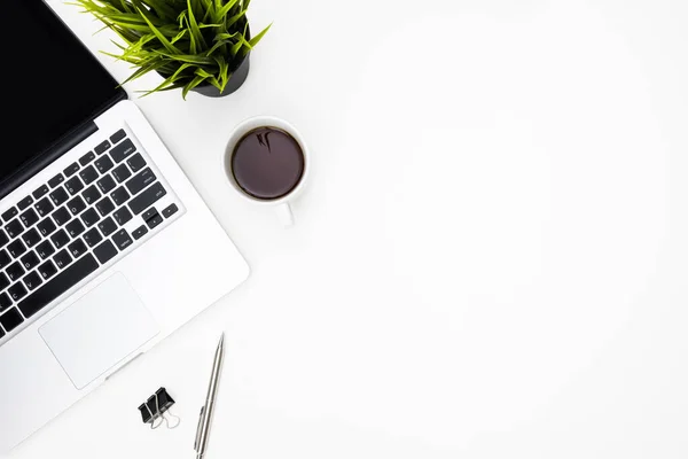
Give me the range from the camera to the white coffee mug at (295, 191). (Unit: mm) Roughly is fine. Number only.
=> 859
Estimate the camera's range to the keyboard key at (57, 285). (Unit: mm) Roughly is fine. Number only.
=> 899
In this picture, how far from the camera is the black plant pot at (231, 83)? (Unit: mm) Roughly is fine. Number only.
=> 893
If I'm looking through this camera, how far away is the black binder clip at (159, 410)? (Unit: mm) Roughly is fine. Number only.
=> 911
Would you say the spot at pixel (520, 348) sits under 1300 mm away from the camera?
=> Yes.
